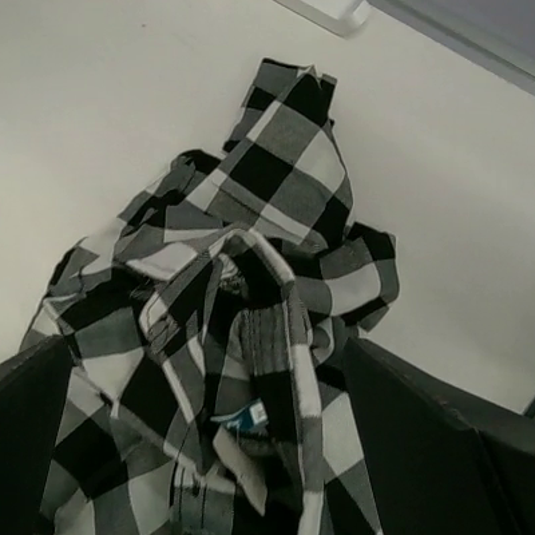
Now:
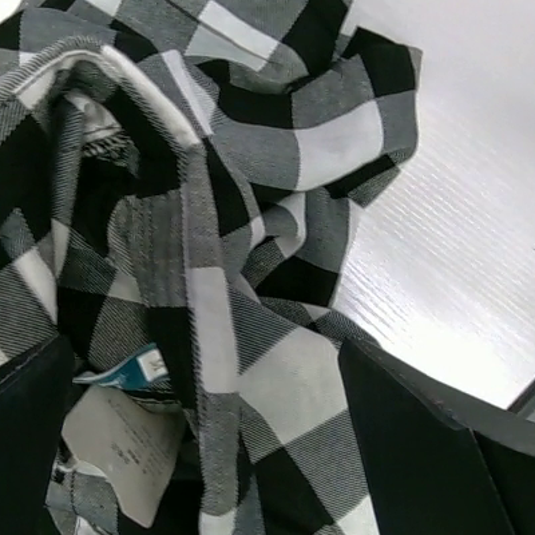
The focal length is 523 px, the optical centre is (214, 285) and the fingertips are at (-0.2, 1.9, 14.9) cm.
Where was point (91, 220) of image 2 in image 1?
[219, 324]
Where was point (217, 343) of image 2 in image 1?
[310, 386]
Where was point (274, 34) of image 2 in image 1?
[307, 224]
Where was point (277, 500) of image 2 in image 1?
[336, 513]
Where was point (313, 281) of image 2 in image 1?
[338, 378]
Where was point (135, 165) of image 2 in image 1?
[246, 292]
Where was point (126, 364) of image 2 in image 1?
[243, 411]
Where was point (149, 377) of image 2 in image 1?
[255, 422]
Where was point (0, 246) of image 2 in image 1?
[185, 331]
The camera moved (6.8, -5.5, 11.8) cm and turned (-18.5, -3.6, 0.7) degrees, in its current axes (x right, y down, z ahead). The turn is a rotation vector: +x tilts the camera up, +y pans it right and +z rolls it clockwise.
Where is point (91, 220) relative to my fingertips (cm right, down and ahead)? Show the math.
In image 1: (219, 324)
Lens distortion: small
Corrected for the turn = (219, 324) rotated by (18.5, 3.6, -0.7) degrees = (252, 152)
Parallax in x = 252 - 91 = 161 px
Pixels from centre = 252 - 214 = 38 px
Depth = (focal length × move right - pixels from centre × move ahead) / parallax = (523 × 6.8 - 38 × 11.8) / 161 = (3556.4 - 448.4) / 161 = 3108 / 161 = 19.3 cm
Right of the camera = (x - centre x) × depth / focal length = (91 - 214) × 19.3 / 523 = -4.5 cm
Down from the camera = (y - centre y) × depth / focal length = (220 - 285) × 19.3 / 523 = -2.4 cm
From the fingertips = (right, down, depth) - fingertips = (-4.5, -2.4, 19.3) - (-0.2, 1.9, 14.9) = (-4.3, -4.3, 4.4) cm
If I closed now, would that point be between the fingertips? no
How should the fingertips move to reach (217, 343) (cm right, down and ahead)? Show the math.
In image 1: (310, 386)
Lens distortion: small
Corrected for the turn = (310, 386) rotated by (18.5, 3.6, -0.7) degrees = (344, 214)
Parallax in y = 214 - 343 = -129 px
Pixels from centre = 214 - 285 = -71 px
Depth = (focal length × move down - pixels from centre × move ahead) / parallax = (523 × (-5.5) - (-71) × 11.8) / (-129) = (-2876.5 - (-837.8)) / (-129) = -2038.7 / (-129) = 15.8 cm
Right of the camera = (x - centre x) × depth / focal length = (217 - 214) × 15.8 / 523 = 0.1 cm
Down from the camera = (y - centre y) × depth / focal length = (343 - 285) × 15.8 / 523 = 1.8 cm
From the fingertips = (right, down, depth) - fingertips = (0.1, 1.8, 15.8) - (-0.2, 1.9, 14.9) = (0.3, -0.1, 0.9) cm
If I closed now, would that point be between the fingertips? maybe
